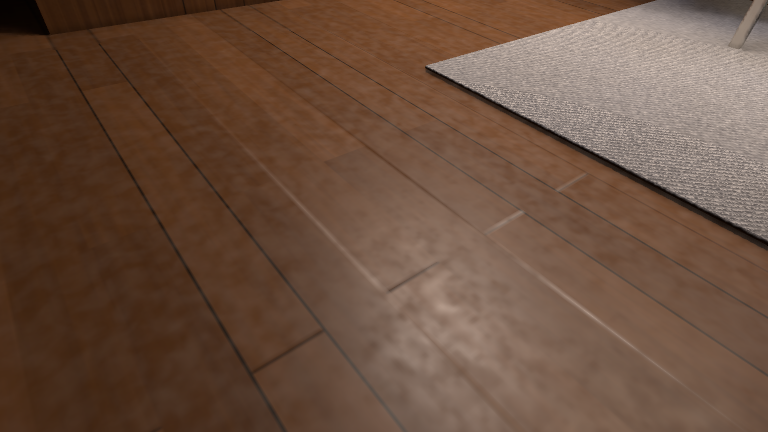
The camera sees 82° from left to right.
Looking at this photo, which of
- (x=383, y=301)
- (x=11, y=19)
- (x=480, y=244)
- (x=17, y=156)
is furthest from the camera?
(x=11, y=19)

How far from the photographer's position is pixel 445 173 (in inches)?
45.46

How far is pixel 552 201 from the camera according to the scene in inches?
42.84

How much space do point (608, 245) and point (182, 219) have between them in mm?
947

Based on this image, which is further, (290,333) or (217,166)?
(217,166)

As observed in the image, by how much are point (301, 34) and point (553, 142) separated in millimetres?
1168

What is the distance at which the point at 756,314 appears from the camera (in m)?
0.852

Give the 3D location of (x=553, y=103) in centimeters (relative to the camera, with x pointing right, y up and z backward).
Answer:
(56.4, 37.4, -145.9)

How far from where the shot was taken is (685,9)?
7.955ft

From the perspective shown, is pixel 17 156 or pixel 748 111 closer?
pixel 17 156

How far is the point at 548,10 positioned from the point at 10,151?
2384 mm

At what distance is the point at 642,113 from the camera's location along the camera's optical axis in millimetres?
1438

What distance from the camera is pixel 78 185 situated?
1.039 meters

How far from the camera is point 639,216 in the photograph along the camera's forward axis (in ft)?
3.482

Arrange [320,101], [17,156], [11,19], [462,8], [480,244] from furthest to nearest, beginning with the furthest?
[462,8] > [11,19] > [320,101] > [17,156] > [480,244]

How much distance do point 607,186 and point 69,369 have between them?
1217 millimetres

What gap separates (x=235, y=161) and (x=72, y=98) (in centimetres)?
64.7

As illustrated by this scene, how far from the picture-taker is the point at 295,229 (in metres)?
0.964

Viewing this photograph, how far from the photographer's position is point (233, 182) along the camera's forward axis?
1079 mm

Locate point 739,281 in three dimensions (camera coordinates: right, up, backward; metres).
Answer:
(0.742, -0.137, -0.916)

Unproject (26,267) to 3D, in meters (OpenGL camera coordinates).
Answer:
(-0.689, -0.099, -0.846)

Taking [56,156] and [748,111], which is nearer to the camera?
[56,156]

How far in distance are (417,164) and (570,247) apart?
43.7 cm
